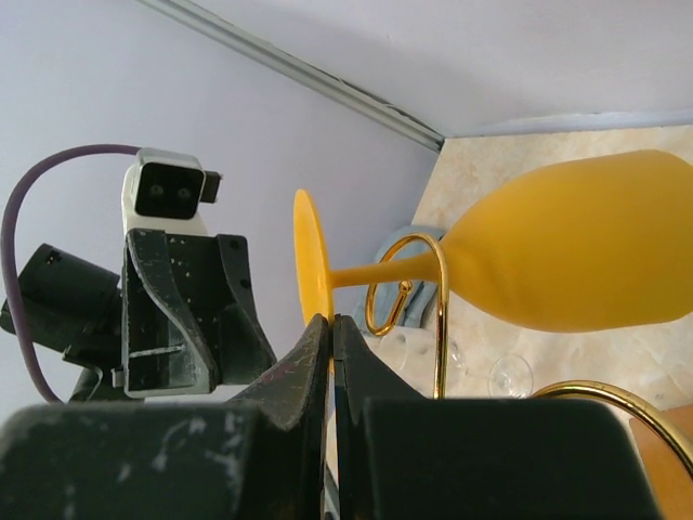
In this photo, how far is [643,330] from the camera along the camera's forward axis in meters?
0.404

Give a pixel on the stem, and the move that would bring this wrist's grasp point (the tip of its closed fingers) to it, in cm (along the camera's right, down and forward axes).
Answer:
(374, 273), offset (1.5, -1.6, 2.0)

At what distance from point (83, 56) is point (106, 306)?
56.1cm

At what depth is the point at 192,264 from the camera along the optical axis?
0.901 feet

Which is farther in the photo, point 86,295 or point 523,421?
point 86,295

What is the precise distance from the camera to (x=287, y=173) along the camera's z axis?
2.716 feet

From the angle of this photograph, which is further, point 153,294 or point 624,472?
point 153,294

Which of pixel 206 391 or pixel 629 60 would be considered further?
pixel 629 60

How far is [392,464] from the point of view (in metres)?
0.031

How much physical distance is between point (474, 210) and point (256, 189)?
68.4cm

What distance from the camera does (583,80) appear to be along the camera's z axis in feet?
1.545

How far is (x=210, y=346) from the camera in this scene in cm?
26.3

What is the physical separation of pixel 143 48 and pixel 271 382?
79.0cm

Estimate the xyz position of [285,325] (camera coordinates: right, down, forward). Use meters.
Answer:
(-0.131, 0.132, 0.908)

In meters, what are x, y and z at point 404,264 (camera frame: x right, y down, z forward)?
(0.024, 0.001, 0.174)

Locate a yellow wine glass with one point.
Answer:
[586,260]

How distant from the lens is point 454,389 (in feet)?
1.993

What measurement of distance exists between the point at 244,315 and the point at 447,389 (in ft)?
1.489

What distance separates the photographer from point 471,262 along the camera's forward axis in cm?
16.9
